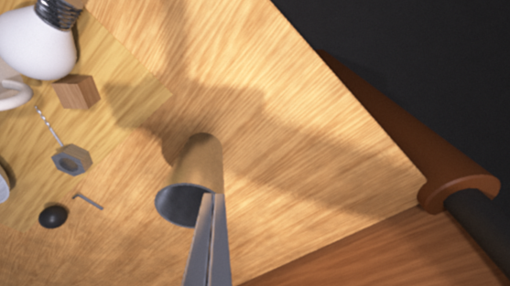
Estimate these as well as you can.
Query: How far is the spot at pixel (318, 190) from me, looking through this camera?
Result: 13.3 inches
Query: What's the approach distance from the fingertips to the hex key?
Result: 5.8 inches
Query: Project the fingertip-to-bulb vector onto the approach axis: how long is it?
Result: 3.9 inches
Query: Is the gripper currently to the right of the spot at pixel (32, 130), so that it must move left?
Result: yes
